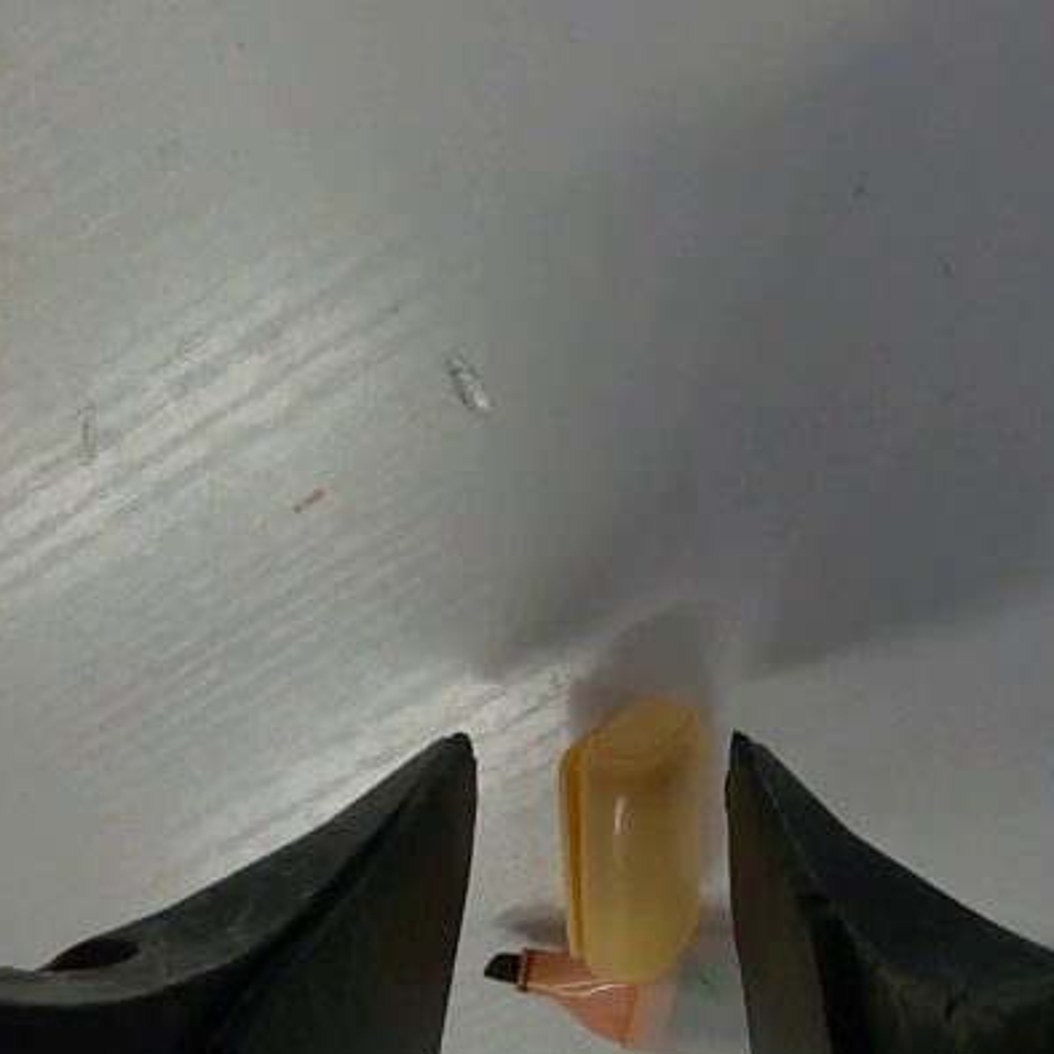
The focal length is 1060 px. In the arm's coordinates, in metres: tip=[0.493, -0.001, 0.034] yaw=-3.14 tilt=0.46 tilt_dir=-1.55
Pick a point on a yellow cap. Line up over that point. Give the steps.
Yellow cap: pixel (632, 777)
Going straight down, the gripper lands at: (598, 757)
Error right in the image ~ 0.005 m
Error up in the image ~ -0.002 m
Image right, in the arm's axes = (cos(yaw), sin(yaw)) = (cos(-3.14), sin(-3.14)) = (-1.000, -0.002)
Image up, in the arm's axes = (-sin(yaw), cos(yaw)) = (0.002, -1.000)
Move = error right * image right + error up * image up = 0.005 * (-1.000, -0.002) + (-0.002) * (0.002, -1.000) = (-0.005, 0.002) m
Goal = tip + move = (0.493, -0.001) + (-0.005, 0.002) = (0.488, 0.001) m
Length of the move = sqrt((-0.005)**2 + 0.002**2) = 0.005 m
Lined up before moving (within 0.02 m)? 0.005 < 0.02, so yes
